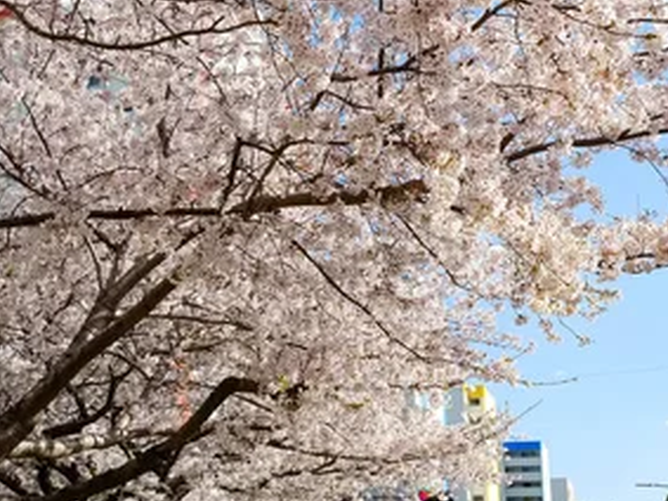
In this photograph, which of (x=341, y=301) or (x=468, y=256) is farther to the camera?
(x=341, y=301)

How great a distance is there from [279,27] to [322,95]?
1.14 meters

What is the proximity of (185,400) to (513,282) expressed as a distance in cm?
573

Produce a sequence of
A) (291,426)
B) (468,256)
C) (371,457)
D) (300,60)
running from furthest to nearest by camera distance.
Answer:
(371,457) > (291,426) > (468,256) > (300,60)

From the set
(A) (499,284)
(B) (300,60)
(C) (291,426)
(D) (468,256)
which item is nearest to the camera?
(B) (300,60)

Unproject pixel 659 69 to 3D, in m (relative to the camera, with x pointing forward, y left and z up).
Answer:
(6.14, -1.96, 1.09)

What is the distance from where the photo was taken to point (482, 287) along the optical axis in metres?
8.22

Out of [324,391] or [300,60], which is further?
[324,391]

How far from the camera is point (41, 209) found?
7.17 metres

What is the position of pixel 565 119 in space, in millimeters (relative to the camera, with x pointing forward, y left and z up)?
(5221, -1193, 681)

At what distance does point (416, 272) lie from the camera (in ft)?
26.7

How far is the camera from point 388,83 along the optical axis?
236 inches

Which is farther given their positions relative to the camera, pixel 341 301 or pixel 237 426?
pixel 237 426

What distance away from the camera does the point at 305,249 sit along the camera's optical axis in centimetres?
676

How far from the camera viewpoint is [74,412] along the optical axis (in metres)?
12.8

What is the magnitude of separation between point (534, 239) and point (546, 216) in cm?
36

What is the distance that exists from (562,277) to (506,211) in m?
0.48

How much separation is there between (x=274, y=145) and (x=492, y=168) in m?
1.40

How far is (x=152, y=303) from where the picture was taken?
6.29 metres

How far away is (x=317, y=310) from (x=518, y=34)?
3.62 m

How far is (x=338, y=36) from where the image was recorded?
602 cm

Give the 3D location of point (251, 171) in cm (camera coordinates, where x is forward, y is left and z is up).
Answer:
(676, 58, 55)

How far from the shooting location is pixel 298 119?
5415mm
